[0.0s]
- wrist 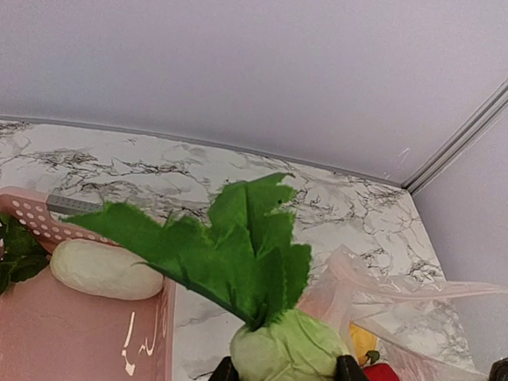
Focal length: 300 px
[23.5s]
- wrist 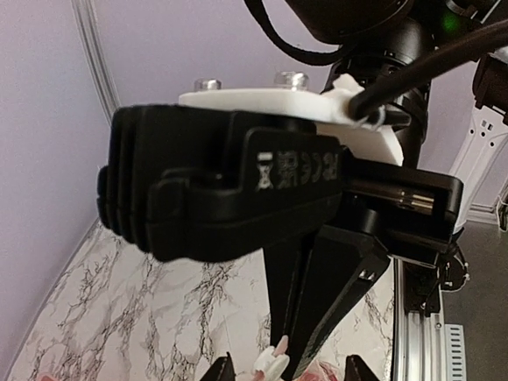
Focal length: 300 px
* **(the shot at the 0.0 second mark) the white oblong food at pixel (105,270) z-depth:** 0.248 m
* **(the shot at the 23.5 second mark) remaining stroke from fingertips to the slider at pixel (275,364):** 0.016 m
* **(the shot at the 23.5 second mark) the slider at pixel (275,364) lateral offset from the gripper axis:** left: 0.005 m
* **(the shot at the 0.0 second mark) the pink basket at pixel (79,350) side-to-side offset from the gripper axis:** left: 0.212 m
